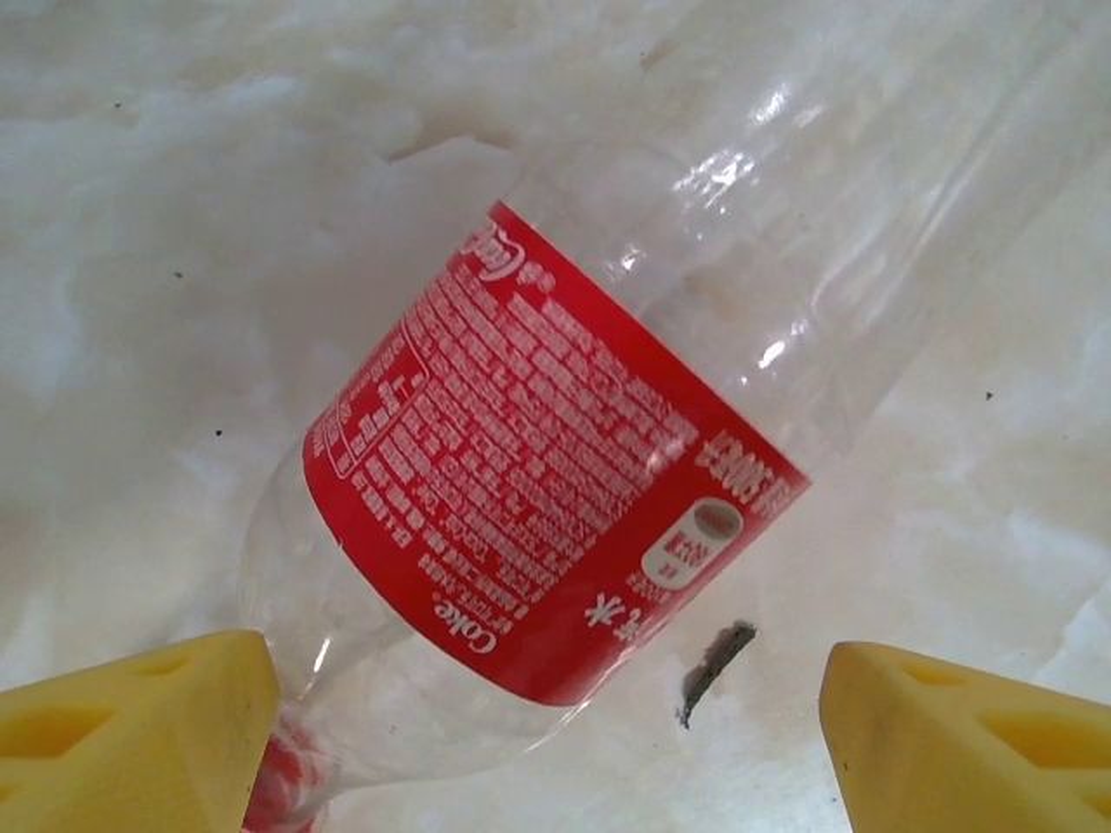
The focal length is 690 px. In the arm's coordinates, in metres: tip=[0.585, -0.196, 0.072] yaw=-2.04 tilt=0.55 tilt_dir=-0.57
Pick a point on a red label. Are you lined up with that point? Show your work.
Red label: pixel (523, 469)
Spot straight below the gripper: (549, 671)
Error right in the image: about -0.005 m
Error up in the image: about 0.028 m
Image right, in the arm's axes = (cos(yaw), sin(yaw)) = (cos(-2.04), sin(-2.04)) = (-0.452, -0.892)
Image up, in the arm's axes = (-sin(yaw), cos(yaw)) = (0.892, -0.452)
Move = error right * image right + error up * image up = -0.005 * (-0.452, -0.892) + 0.028 * (0.892, -0.452) = (0.027, -0.008) m
Target = tip + move = (0.585, -0.196) + (0.027, -0.008) = (0.612, -0.204) m
Distance to move = sqrt(0.027^2 + (-0.008)^2) = 0.028 m
Lined up (within 0.02 m)? 0.028 >= 0.02, so no
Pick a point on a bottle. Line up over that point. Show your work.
Bottle: pixel (742, 224)
Spot straight below the gripper: (549, 671)
Error right in the image: about 0.044 m
Error up in the image: about 0.083 m
Image right, in the arm's axes = (cos(yaw), sin(yaw)) = (cos(-2.04), sin(-2.04)) = (-0.452, -0.892)
Image up, in the arm's axes = (-sin(yaw), cos(yaw)) = (0.892, -0.452)
Move = error right * image right + error up * image up = 0.044 * (-0.452, -0.892) + 0.083 * (0.892, -0.452) = (0.054, -0.077) m
Target = tip + move = (0.585, -0.196) + (0.054, -0.077) = (0.639, -0.273) m
Distance to move = sqrt(0.054^2 + (-0.077)^2) = 0.094 m
Lined up before moving (within 0.02 m)? 0.094 >= 0.02, so no
